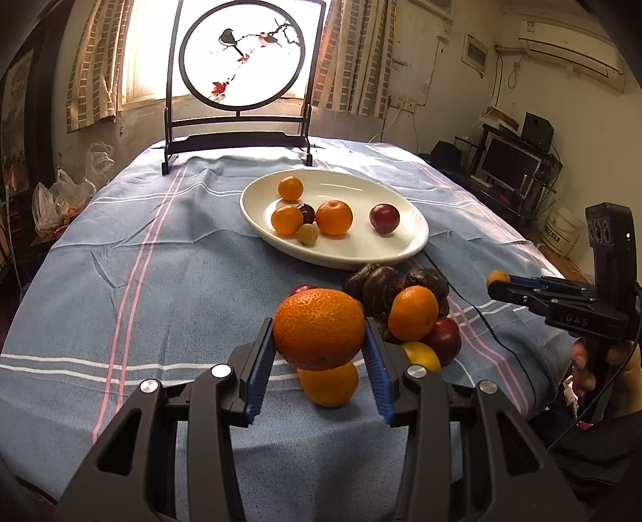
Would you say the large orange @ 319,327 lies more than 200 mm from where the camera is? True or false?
False.
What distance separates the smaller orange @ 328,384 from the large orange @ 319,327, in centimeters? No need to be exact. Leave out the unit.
6
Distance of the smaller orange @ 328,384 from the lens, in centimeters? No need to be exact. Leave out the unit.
14
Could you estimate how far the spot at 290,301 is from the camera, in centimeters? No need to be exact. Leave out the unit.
11
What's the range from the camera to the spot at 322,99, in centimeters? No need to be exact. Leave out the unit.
101
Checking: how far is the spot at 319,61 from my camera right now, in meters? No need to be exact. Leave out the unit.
0.87
